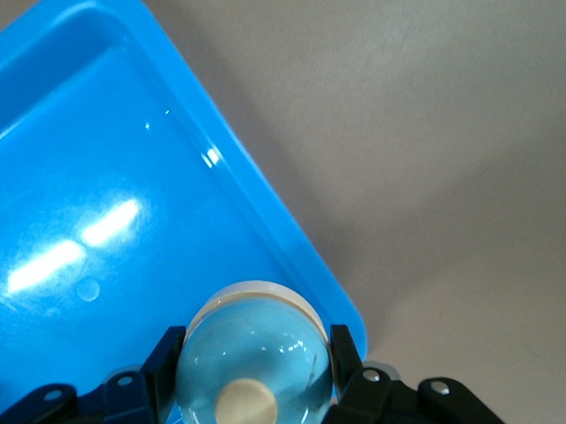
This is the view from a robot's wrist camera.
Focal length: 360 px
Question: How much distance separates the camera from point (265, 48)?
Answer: 0.210 m, roughly.

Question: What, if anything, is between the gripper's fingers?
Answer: A shiny, round light blue object with a cream spot and a pale rim is between the fingers.

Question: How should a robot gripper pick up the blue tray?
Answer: Grip it by its raised rim.

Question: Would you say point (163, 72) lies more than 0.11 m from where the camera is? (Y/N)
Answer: Y

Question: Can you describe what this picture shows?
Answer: A black two-fingered gripper has a glossy light blue rounded object between its fingers, above the edge of a bright blue tray on a plain greyish-beige surface.

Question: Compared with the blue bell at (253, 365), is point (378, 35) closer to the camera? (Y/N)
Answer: N

